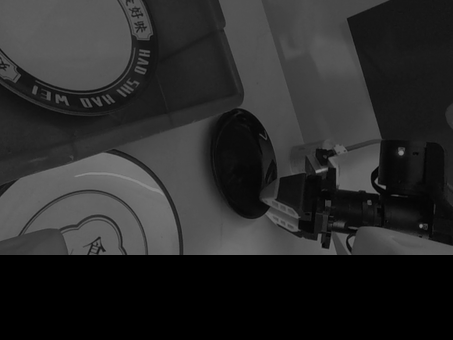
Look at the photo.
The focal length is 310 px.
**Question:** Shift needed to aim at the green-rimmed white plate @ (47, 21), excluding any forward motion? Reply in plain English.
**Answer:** Aiming the tool tip at the green-rimmed white plate @ (47, 21) without moving forward requires 13.4 cm to the left and 4.3 cm up.

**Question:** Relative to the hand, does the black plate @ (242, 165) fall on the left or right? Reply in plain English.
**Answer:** Relative to my fingers, the black plate @ (242, 165) is on my right.

